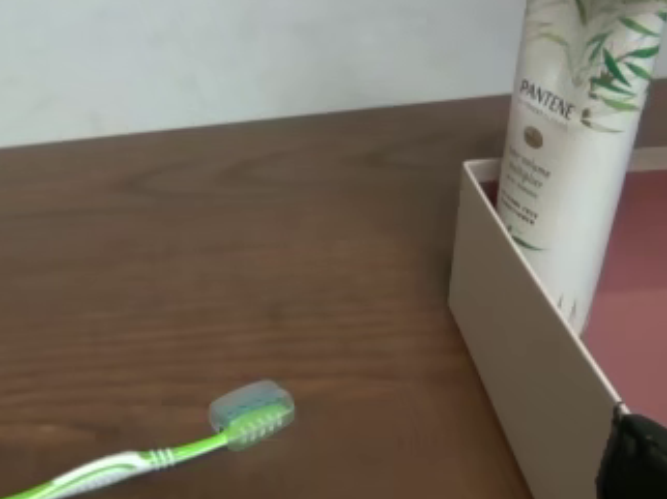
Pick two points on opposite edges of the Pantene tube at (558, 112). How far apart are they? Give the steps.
Physical size ≈ 4.9 cm
Edge pixels: (512, 100), (634, 132)
Apparent size = √((634 - 512)² + (132 - 100)²) = 126 px
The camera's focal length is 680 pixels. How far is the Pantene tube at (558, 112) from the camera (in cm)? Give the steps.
Distance from the camera = focal length · physical size / apparent size = 680 · 4.9 / 126 = 26.4 cm
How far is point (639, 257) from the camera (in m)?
0.378
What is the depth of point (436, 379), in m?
0.341
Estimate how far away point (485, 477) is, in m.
0.291
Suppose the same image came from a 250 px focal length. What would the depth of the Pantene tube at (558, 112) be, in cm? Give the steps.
Distance from the camera = focal length · physical size / apparent size = 250 · 4.9 / 126 = 9.7 cm
